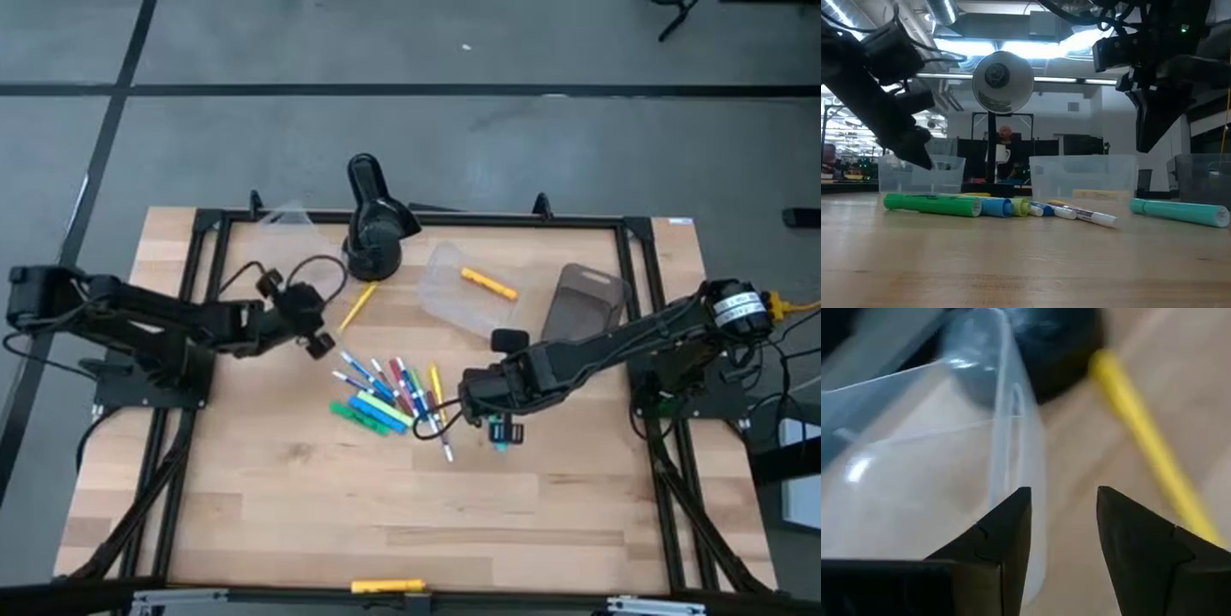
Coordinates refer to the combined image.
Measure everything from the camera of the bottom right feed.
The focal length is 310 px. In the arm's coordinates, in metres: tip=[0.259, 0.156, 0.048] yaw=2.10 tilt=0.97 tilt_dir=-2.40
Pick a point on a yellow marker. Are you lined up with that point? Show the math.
Yellow marker: pixel (1149, 446)
Going straight down, the gripper lands at: (1079, 540)
Gap right in the picture ≈ 0.042 m
Gap up in the picture ≈ 0.044 m
Picture right, in the arm's axes = (cos(yaw), sin(yaw)) = (cos(2.10), sin(2.10)) = (-0.505, 0.863)
Picture up, in the arm's axes = (-sin(yaw), cos(yaw)) = (-0.863, -0.505)
Move = gap right · picture right + gap up · picture up = 0.042 · (-0.505, 0.863) + 0.044 · (-0.863, -0.505) = (-0.059, 0.014) m
Target = tip + move = (0.259, 0.156) + (-0.059, 0.014) = (0.200, 0.170) m
Distance to move = √((-0.059)² + 0.014²) = 0.061 m
Lined up (within 0.02 m)? 0.061 ≥ 0.02, so no
